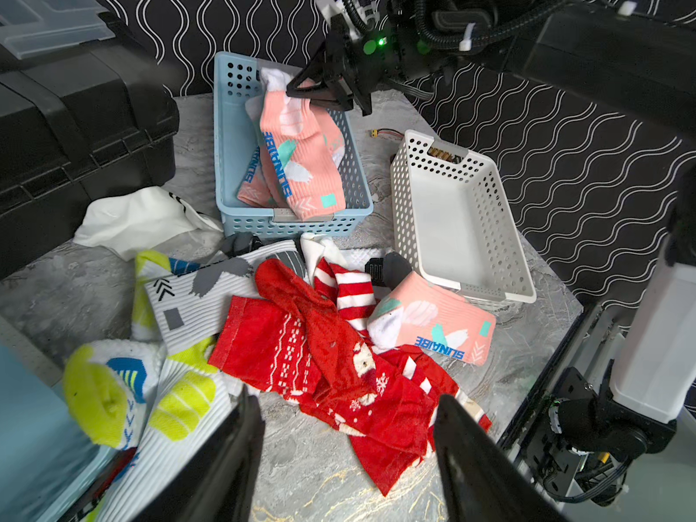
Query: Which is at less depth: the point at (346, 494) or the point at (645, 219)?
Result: the point at (346, 494)
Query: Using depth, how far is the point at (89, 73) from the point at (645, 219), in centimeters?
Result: 81.1 centimetres
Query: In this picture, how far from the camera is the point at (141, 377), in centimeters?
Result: 28.1 centimetres
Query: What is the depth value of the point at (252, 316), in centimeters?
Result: 32.7 centimetres
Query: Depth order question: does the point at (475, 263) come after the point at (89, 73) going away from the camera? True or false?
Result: true
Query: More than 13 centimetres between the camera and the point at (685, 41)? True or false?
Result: true
